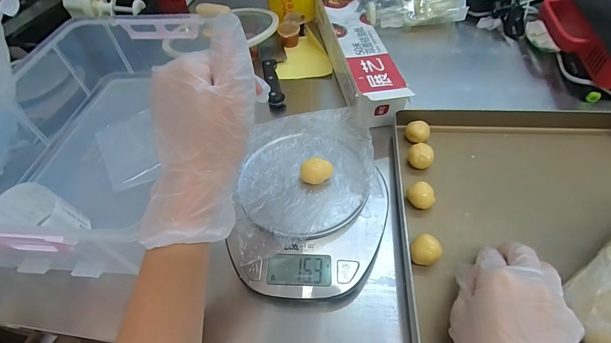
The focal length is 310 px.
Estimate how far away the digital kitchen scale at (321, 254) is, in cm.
31.9
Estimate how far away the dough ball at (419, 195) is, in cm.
32.9
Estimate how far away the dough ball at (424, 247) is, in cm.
29.0
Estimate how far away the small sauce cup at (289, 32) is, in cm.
55.6
